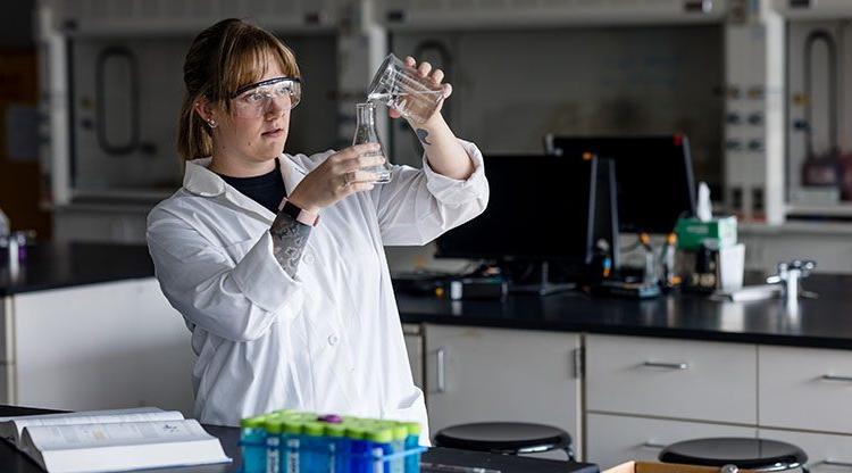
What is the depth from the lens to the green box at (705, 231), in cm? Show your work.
Edges: (674, 231), (737, 229)
Real size across the view ≈ 18.4 cm
Size in the image = √((737 - 674)² + (231 - 229)²) = 63 px
Focal length ≈ 1400 px
Distance from the camera = focal length × real size / size in the image = 1400 × 18.4 / 63 = 408.9 cm
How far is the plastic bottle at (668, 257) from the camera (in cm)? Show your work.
Edges: (670, 233), (668, 288)
Real size across the view ≈ 17.0 cm
Size in the image = √((670 - 668)² + (288 - 233)²) = 55 px
Distance from the camera = focal length × real size / size in the image = 1400 × 17.0 / 55 = 432.7 cm
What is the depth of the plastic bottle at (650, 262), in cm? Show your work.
Edges: (646, 233), (651, 284)
Real size across the view ≈ 15.6 cm
Size in the image = √((651 - 646)² + (284 - 233)²) = 51 px
Distance from the camera = focal length × real size / size in the image = 1400 × 15.6 / 51 = 428.2 cm
